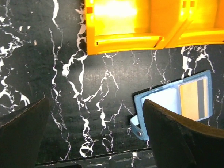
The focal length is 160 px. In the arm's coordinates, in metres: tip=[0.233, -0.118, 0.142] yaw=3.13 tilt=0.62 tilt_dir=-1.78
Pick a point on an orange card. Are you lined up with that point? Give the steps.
Orange card: at (195, 100)
Going straight down, the gripper lands at: (84, 72)
Error right in the picture ≈ 0.215 m
Error up in the picture ≈ -0.059 m
Picture right, in the arm's axes = (cos(yaw), sin(yaw)) = (cos(3.13), sin(3.13)) = (-1.000, 0.012)
Picture up, in the arm's axes = (-sin(yaw), cos(yaw)) = (-0.012, -1.000)
Move = error right · picture right + error up · picture up = 0.215 · (-1.000, 0.012) + (-0.059) · (-0.012, -1.000) = (-0.214, 0.062) m
Goal = tip + move = (0.233, -0.118) + (-0.214, 0.062) = (0.019, -0.056) m
Length of the move = √((-0.214)² + 0.062²) = 0.223 m
Lined up (within 0.02 m)? 0.223 ≥ 0.02, so no
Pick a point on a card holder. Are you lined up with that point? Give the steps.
Card holder: at (164, 100)
Going straight down, the gripper lands at: (84, 72)
Error right in the picture ≈ 0.147 m
Error up in the picture ≈ -0.054 m
Picture right, in the arm's axes = (cos(yaw), sin(yaw)) = (cos(3.13), sin(3.13)) = (-1.000, 0.012)
Picture up, in the arm's axes = (-sin(yaw), cos(yaw)) = (-0.012, -1.000)
Move = error right · picture right + error up · picture up = 0.147 · (-1.000, 0.012) + (-0.054) · (-0.012, -1.000) = (-0.146, 0.056) m
Goal = tip + move = (0.233, -0.118) + (-0.146, 0.056) = (0.087, -0.062) m
Length of the move = √((-0.146)² + 0.056²) = 0.156 m
Lined up (within 0.02 m)? 0.156 ≥ 0.02, so no
